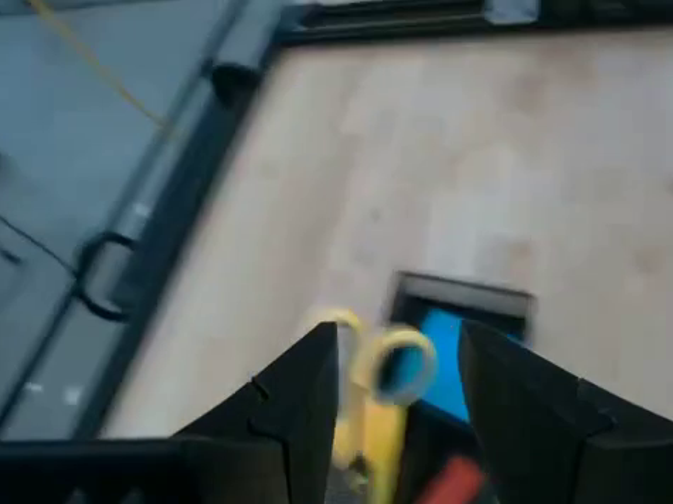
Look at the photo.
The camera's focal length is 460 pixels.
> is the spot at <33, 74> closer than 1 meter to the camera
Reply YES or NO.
NO
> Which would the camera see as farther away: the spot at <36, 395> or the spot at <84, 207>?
The spot at <84, 207>
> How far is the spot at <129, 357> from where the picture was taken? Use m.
0.44 meters
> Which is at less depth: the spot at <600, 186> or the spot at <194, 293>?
The spot at <600, 186>
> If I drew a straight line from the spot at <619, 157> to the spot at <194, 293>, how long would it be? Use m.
0.42 meters
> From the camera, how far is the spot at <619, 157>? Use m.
0.40 meters
